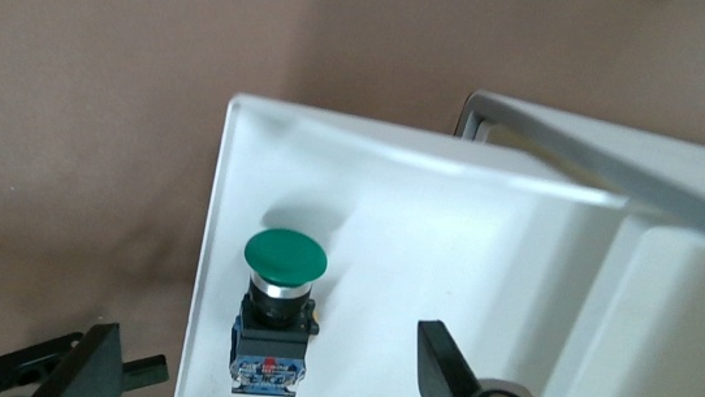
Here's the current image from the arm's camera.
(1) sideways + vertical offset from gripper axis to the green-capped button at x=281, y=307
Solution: 0.2 cm to the right, 2.0 cm down
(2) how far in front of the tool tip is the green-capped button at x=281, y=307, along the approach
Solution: around 6.2 cm
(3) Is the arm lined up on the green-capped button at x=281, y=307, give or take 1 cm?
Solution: no
